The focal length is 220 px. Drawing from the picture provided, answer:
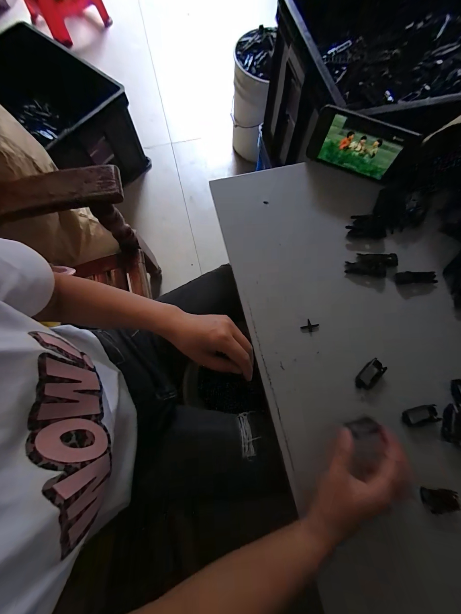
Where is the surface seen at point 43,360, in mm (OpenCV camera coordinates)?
(-169, 48, 203)

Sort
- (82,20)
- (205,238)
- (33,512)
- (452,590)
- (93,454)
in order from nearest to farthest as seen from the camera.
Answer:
(33,512) → (93,454) → (452,590) → (205,238) → (82,20)

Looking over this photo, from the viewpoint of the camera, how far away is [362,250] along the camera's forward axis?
1.269 ft

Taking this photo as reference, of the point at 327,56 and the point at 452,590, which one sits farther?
the point at 327,56

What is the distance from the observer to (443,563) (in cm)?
27.7

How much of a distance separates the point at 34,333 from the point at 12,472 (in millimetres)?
113

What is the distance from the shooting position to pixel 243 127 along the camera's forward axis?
99.8 centimetres

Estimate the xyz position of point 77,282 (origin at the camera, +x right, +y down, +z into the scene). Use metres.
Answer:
(-0.217, -0.035, 0.319)

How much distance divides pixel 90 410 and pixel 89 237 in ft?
2.465

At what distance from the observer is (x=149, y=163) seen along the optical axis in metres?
1.147

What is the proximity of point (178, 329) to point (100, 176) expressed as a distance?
1.309ft

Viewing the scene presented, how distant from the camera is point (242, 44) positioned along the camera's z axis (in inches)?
33.20

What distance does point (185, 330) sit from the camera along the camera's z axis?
11.53 inches

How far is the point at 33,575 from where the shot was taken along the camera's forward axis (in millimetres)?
154

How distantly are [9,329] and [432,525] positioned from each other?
0.528 metres

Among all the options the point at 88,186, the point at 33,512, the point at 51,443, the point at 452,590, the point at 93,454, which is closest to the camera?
the point at 33,512

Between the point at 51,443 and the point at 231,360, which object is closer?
the point at 51,443

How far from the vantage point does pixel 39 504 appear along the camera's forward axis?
169mm

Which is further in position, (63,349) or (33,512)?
(63,349)

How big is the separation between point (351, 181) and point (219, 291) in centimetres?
32.9

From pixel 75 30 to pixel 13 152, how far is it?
5.907 ft

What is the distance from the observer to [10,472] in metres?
0.167

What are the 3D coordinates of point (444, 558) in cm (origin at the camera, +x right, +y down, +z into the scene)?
(26.4, 31.1, 27.8)
